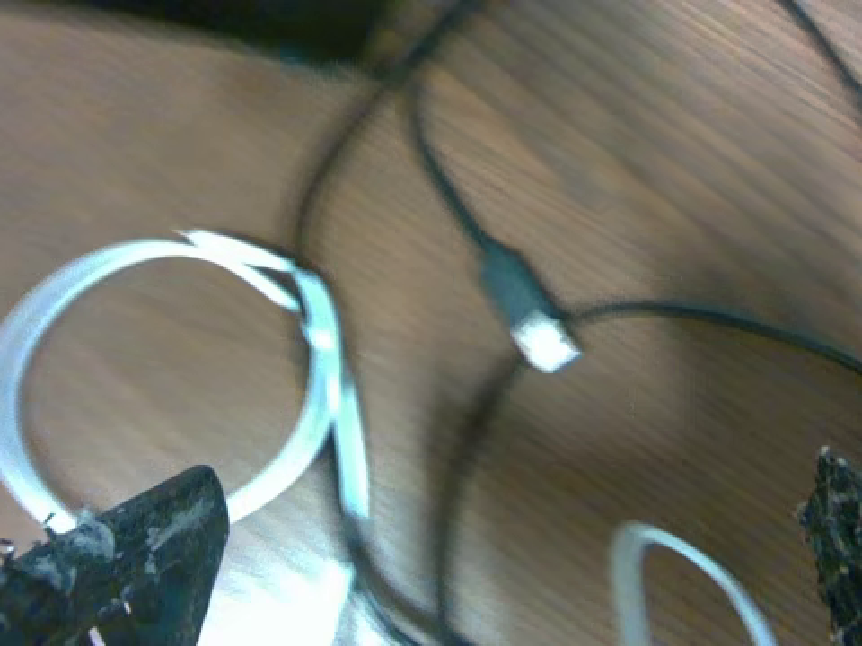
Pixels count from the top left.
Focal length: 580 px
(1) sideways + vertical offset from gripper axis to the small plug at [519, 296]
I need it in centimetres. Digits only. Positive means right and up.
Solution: [0.4, 0.2]
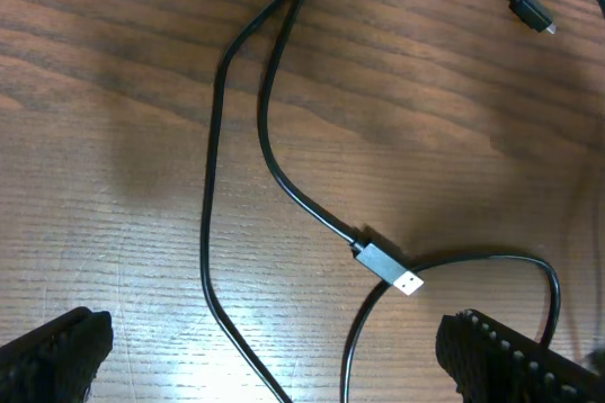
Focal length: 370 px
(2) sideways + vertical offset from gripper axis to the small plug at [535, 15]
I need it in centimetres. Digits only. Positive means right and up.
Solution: [14.0, 7.6]
